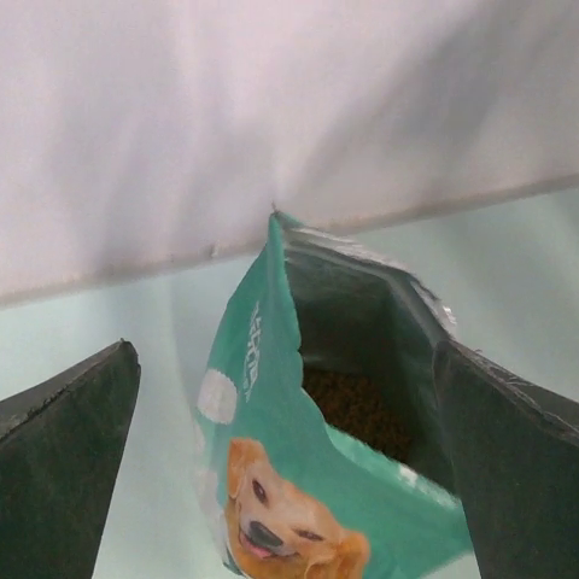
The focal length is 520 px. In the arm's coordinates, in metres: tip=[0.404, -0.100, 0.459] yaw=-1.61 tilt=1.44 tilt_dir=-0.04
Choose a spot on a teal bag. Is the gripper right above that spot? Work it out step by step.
Teal bag: at (321, 512)
Where the gripper would land: (285, 461)
Gap right in the image ≈ 0.018 m
Gap up in the image ≈ -0.020 m
Image right, in the arm's axes = (cos(yaw), sin(yaw)) = (cos(-1.61), sin(-1.61)) = (-0.039, -0.999)
Image up, in the arm's axes = (-sin(yaw), cos(yaw)) = (0.999, -0.039)
Move = gap right × image right + gap up × image up = 0.018 × (-0.039, -0.999) + (-0.020) × (0.999, -0.039) = (-0.021, -0.017) m
Goal = tip + move = (0.404, -0.100) + (-0.021, -0.017) = (0.383, -0.117) m
Length of the move = √((-0.021)² + (-0.017)²) = 0.027 m
Lined up (within 0.02 m)? 0.027 ≥ 0.02, so no
